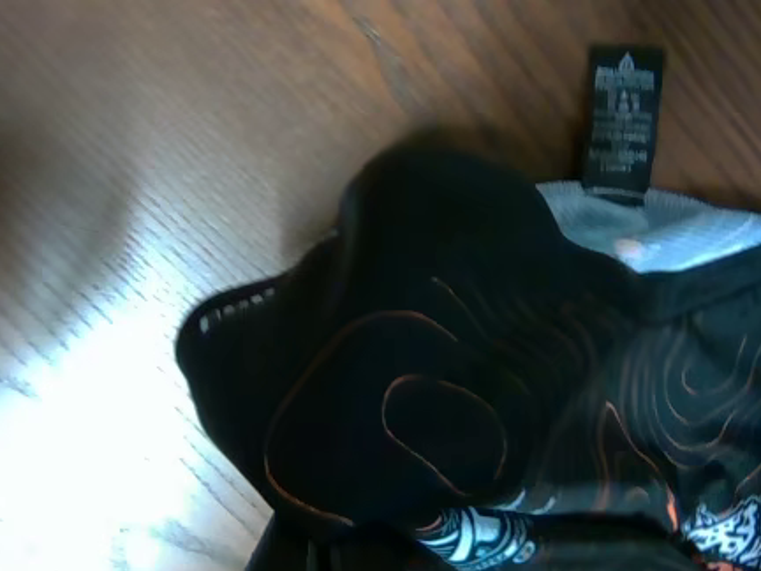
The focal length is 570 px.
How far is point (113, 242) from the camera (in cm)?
23.6
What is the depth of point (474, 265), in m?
0.228
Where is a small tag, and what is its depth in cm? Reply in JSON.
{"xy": [628, 67], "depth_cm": 21.8}
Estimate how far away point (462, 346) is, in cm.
23.1
